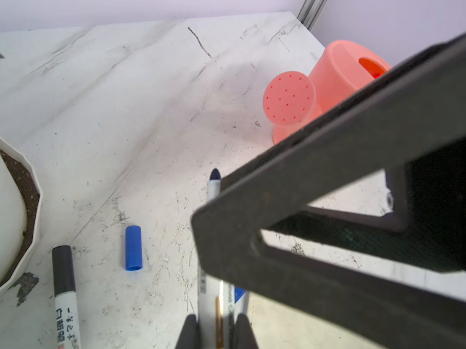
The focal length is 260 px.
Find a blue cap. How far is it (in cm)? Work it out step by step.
Position in the image: (132, 231)
Edges: (133, 226), (133, 270)
Span in the image = 270 - 226 = 44 px
True span: about 3.5 cm
Distance from the camera = focal length * true span / span in the image = 260 * 3.5 / 44 = 20.7 cm
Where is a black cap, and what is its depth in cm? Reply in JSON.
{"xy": [64, 282], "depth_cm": 19.1}
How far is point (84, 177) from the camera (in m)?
0.246
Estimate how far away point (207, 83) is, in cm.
36.2
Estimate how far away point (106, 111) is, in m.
0.289
